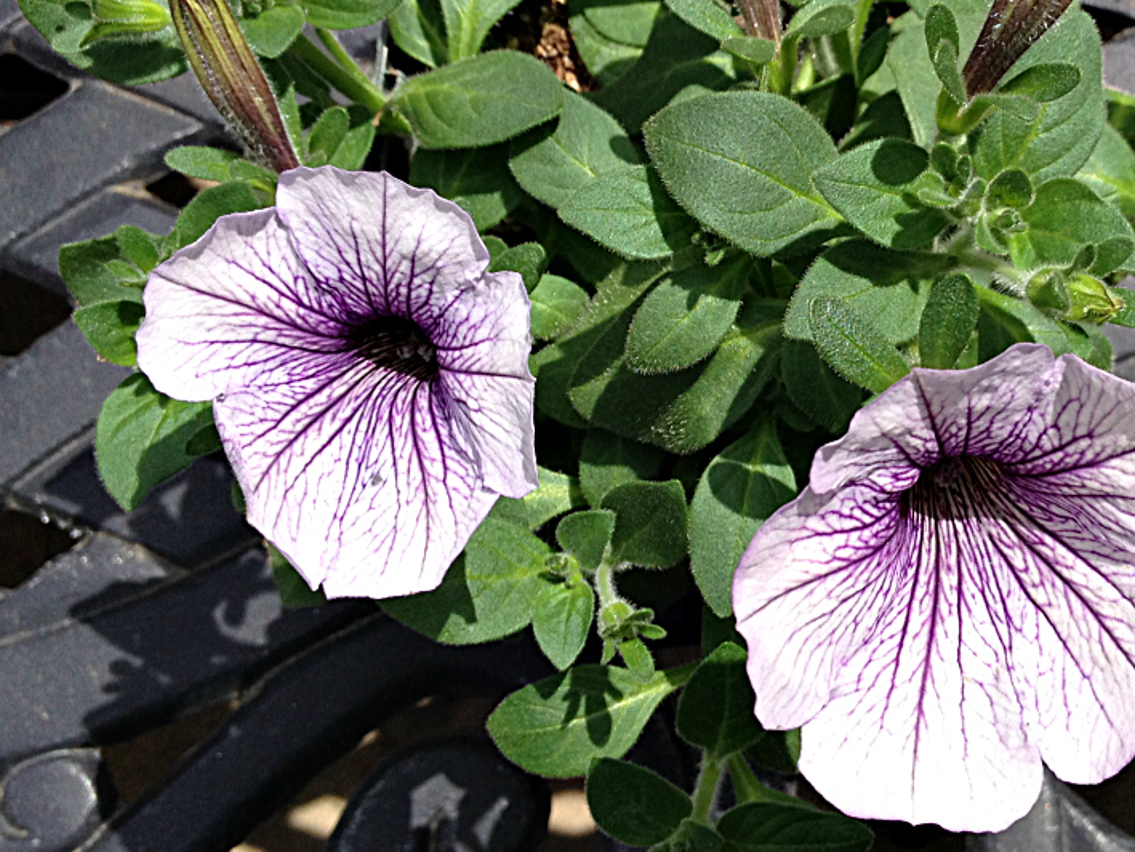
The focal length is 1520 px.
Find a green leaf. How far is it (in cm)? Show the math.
Pixel: (677, 391)
Opposite edges: (540, 401), (777, 362)
Size in pixels = √((777 - 540)² + (401 - 362)²) = 240 px
Actual size ≈ 3.7 cm
Depth = focal length × actual size / size in pixels = 1520 × 3.7 / 240 = 23.4 cm
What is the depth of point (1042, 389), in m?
0.189
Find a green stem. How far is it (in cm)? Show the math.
Pixel: (346, 77)
Opposite edges: (303, 37), (409, 133)
Size in pixels = √((409 - 303)² + (133 - 37)²) = 143 px
Actual size ≈ 2.3 cm
Depth = focal length × actual size / size in pixels = 1520 × 2.3 / 143 = 24.4 cm
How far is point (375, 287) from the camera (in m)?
0.214
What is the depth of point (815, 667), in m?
0.197
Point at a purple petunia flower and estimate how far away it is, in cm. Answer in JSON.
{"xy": [988, 586], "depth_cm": 21.0}
